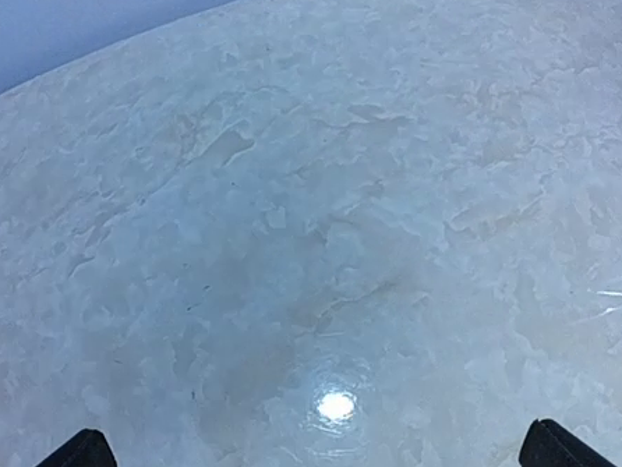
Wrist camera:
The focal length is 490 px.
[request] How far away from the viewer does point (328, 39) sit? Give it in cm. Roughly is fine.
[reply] 42
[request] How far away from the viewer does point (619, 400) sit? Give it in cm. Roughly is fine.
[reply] 25
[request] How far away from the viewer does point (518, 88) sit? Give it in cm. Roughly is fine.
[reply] 37
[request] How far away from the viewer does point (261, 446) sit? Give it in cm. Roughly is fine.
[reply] 28
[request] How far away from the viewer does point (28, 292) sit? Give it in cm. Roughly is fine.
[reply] 35
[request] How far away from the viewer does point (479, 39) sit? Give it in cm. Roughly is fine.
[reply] 40
